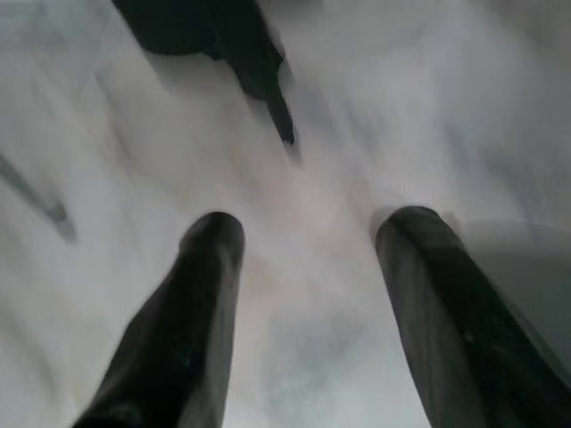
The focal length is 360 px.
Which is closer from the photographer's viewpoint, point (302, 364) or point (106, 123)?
point (302, 364)

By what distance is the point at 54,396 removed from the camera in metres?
0.703

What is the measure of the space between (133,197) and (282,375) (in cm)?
43.0

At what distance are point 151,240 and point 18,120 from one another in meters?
0.497

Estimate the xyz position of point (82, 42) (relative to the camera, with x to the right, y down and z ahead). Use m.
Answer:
(-0.469, -0.402, 0.814)

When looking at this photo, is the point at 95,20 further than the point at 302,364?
Yes

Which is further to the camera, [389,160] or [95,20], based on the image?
[95,20]

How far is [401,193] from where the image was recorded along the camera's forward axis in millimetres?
597

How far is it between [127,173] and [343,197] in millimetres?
426

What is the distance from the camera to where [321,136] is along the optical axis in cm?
62.1

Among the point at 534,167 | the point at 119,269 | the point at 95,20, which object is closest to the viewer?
the point at 534,167

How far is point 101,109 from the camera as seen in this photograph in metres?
0.773

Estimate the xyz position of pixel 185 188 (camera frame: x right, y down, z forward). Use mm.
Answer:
(-188, -52, 664)

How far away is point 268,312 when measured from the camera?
622 millimetres

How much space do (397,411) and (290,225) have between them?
1.145 ft

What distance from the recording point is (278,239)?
0.626m

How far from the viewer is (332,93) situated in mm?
623

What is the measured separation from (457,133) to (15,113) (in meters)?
0.962

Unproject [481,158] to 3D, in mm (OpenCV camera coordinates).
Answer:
(313, -95, 575)

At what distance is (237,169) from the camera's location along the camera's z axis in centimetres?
64.5

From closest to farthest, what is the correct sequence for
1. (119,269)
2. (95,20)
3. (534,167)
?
(534,167) → (119,269) → (95,20)

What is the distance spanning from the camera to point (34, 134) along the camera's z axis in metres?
0.820

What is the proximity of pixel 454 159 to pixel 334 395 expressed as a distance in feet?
1.434
